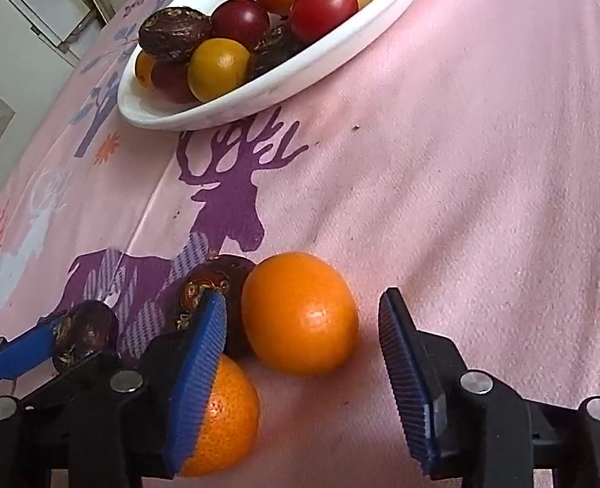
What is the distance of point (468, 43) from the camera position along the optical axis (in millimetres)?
172

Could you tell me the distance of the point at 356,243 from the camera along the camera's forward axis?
0.524 ft

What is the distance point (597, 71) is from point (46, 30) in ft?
5.262

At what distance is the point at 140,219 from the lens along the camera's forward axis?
0.248m

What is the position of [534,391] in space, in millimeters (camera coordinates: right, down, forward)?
(62, 41, 100)

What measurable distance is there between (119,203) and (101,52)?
37.8cm

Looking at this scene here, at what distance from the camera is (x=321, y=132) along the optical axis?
0.642 feet

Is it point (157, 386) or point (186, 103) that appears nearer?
point (157, 386)

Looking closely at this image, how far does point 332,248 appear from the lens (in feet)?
0.538

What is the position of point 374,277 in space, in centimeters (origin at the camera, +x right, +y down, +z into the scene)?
(2.6, 1.2, 15.0)

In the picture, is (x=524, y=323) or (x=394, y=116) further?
(x=394, y=116)

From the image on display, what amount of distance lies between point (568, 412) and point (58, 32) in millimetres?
1661

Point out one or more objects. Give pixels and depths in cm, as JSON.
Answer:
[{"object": "larger orange", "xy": [224, 419], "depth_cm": 12.2}]

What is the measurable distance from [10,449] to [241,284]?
0.102 m

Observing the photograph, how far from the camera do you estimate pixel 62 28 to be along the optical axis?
124.1cm

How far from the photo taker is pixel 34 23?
1.148m

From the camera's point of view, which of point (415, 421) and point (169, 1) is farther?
point (169, 1)

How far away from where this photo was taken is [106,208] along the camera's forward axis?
280 mm
